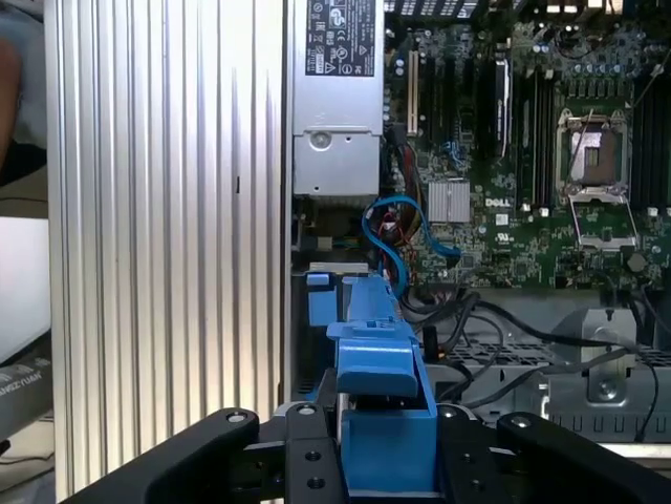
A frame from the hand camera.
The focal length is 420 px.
> Depth of the surface at (331,222) from the viewer (centimetres)? Reply in plain English.
Roughly 44.4 cm.
> what is distance of the table at pixel (158,210) to the camera
(Unit: centimetres) Reply in plain English.
Maybe 45.7 cm.
> The table at pixel (158,210) and the surface at (394,64): distance (centimetres)? Reply in plain English.
Roughly 29.8 cm in a straight line.
> Say the depth of the surface at (276,47). (Unit: centimetres) Reply in plain English.
It's about 45.5 cm away.
> Tell me the distance from the viewpoint to the surface at (394,64). (Unit: centimetres) Reply in plain English.
It's roughly 43.2 cm from the lens.
